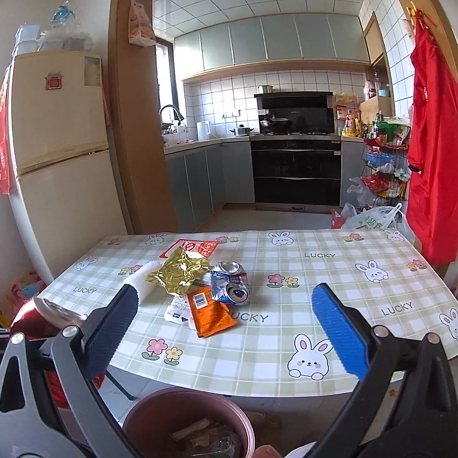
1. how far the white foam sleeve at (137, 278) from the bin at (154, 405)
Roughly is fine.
around 30 centimeters
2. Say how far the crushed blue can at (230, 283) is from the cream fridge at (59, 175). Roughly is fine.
around 75 centimeters
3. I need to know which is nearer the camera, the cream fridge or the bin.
the bin
